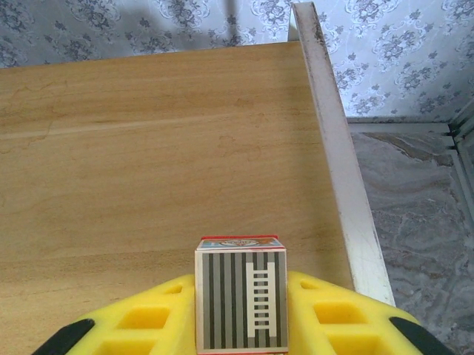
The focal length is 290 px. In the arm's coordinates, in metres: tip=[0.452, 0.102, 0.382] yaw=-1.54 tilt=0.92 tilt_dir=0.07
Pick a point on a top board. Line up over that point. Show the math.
Top board: at (148, 148)
Going straight down, the gripper lands at: (241, 287)
Gap right in the image ≈ -0.049 m
Gap up in the image ≈ 0.072 m
Image right, in the arm's axes = (cos(yaw), sin(yaw)) = (cos(-1.54), sin(-1.54)) = (0.031, -1.000)
Image up, in the arm's axes = (-sin(yaw), cos(yaw)) = (1.000, 0.031)
Move = gap right × image right + gap up × image up = -0.049 × (0.031, -1.000) + 0.072 × (1.000, 0.031) = (0.070, 0.051) m
Target = tip + move = (0.452, 0.102) + (0.070, 0.051) = (0.522, 0.153) m
Distance to move = √(0.070² + 0.051²) = 0.087 m
Already lined up (within 0.02 m)? 0.087 ≥ 0.02, so no
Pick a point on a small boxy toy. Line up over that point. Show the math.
Small boxy toy: at (241, 307)
Going straight down, the gripper lands at: (241, 287)
Gap right in the image ≈ 0.000 m
Gap up in the image ≈ -0.007 m
Image right, in the arm's axes = (cos(yaw), sin(yaw)) = (cos(-1.54), sin(-1.54)) = (0.031, -1.000)
Image up, in the arm's axes = (-sin(yaw), cos(yaw)) = (1.000, 0.031)
Move = gap right × image right + gap up × image up = 0.000 × (0.031, -1.000) + (-0.007) × (1.000, 0.031) = (-0.007, 0.000) m
Target = tip + move = (0.452, 0.102) + (-0.007, 0.000) = (0.445, 0.102) m
Distance to move = √((-0.007)² + 0.000²) = 0.007 m
Already lined up (within 0.02 m)? 0.007 < 0.02, so yes
